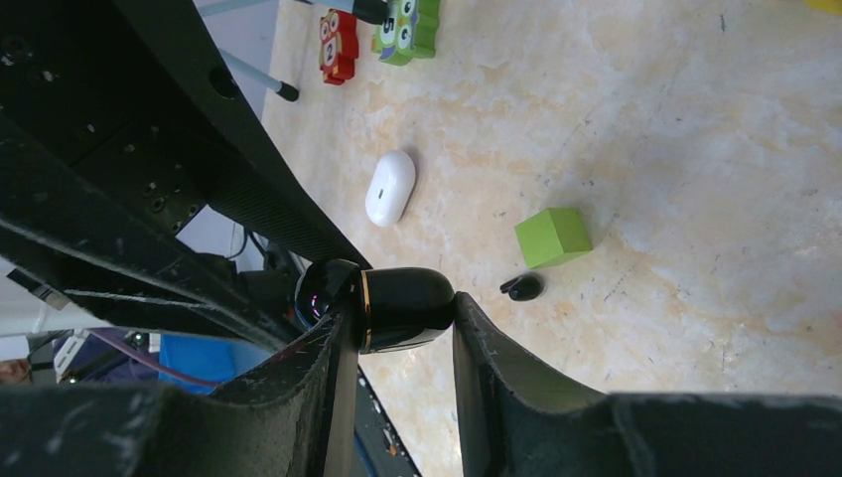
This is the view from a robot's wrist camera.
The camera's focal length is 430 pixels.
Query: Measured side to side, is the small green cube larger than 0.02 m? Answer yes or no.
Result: yes
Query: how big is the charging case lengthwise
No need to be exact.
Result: around 0.06 m
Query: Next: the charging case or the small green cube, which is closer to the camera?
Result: The small green cube sits closer.
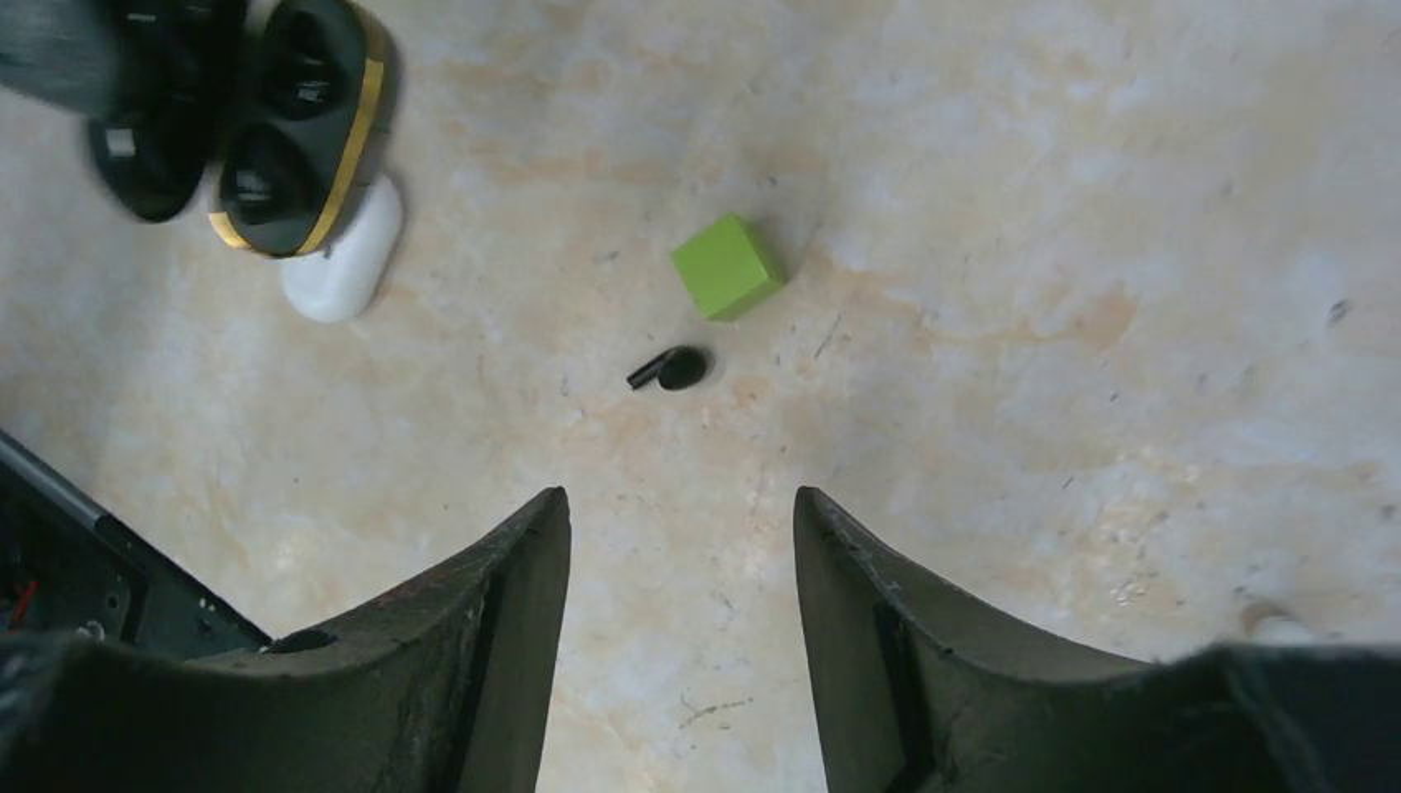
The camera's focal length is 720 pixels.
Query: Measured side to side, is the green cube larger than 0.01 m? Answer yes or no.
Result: yes
